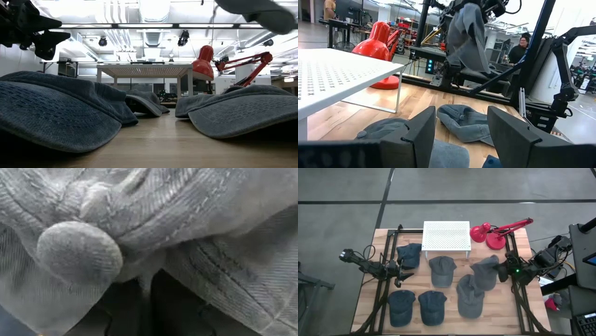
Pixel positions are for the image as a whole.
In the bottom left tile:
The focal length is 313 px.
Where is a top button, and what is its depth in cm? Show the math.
Location: (79, 249)
Opposite edges: (36, 252), (120, 254)
Apparent size = sqrt((120 - 36)^2 + (254 - 252)^2) = 84 px
Actual size: about 2.3 cm
Distance from the camera = focal length * actual size / apparent size = 313 * 2.3 / 84 = 8.6 cm
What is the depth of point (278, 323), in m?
0.102
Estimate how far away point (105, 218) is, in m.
0.082
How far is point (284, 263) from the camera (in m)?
0.100
